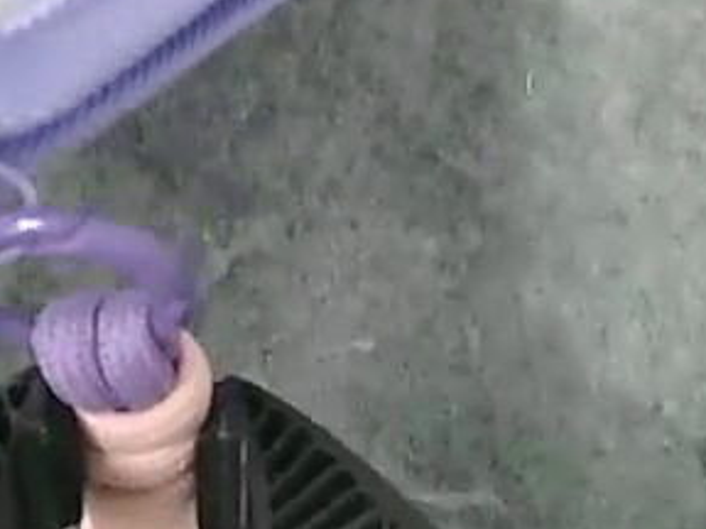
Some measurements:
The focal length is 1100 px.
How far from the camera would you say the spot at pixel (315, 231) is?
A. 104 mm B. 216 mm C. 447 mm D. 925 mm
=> B
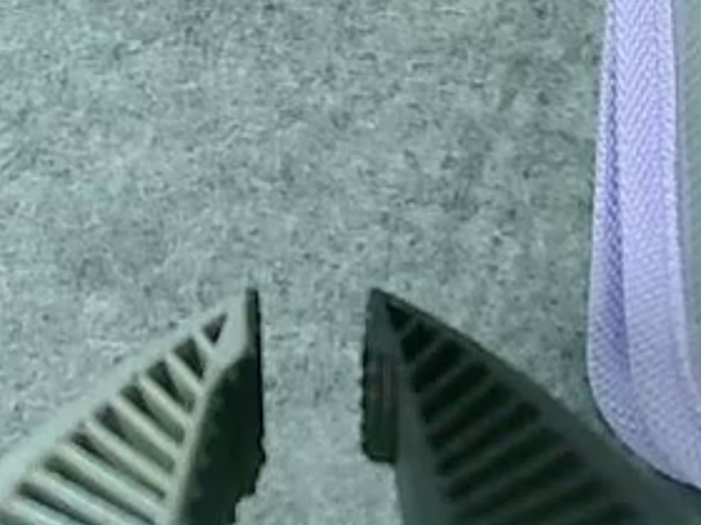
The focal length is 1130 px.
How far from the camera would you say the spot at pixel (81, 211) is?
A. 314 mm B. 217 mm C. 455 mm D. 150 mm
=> B
